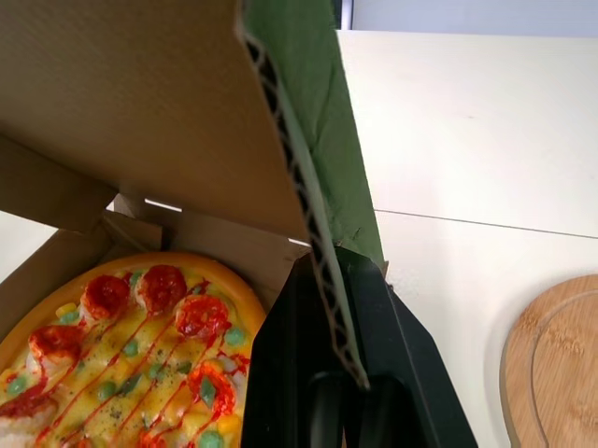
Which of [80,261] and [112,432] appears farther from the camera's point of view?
[80,261]

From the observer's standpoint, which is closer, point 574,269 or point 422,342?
point 422,342

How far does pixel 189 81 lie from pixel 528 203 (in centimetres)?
30.2

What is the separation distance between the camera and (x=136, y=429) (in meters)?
0.193

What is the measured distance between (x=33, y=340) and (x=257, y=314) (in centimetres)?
13.6

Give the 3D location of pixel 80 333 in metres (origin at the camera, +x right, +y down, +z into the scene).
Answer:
(-0.138, 0.068, 0.228)

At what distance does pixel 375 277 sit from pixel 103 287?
0.225 meters

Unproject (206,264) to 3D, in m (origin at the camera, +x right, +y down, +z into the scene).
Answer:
(-0.065, 0.027, 0.255)

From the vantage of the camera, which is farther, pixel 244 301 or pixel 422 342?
pixel 244 301

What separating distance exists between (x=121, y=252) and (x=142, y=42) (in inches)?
9.84

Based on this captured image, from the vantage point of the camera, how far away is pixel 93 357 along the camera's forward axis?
0.220 metres

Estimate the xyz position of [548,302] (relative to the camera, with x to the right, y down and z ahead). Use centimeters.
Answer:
(15.6, 4.9, 22.8)

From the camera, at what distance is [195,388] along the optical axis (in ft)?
0.664

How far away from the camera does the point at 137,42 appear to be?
0.238 feet

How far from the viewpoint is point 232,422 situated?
0.620 feet

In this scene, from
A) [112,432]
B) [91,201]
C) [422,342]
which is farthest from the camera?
[91,201]

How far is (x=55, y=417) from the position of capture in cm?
19.8

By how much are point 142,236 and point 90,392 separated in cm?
11.1

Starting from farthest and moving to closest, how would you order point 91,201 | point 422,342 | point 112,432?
point 91,201 > point 112,432 > point 422,342

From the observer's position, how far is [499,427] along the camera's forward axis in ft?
0.636

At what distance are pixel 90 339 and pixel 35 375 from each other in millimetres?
33

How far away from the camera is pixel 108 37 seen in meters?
0.074

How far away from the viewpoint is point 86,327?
23.1 centimetres
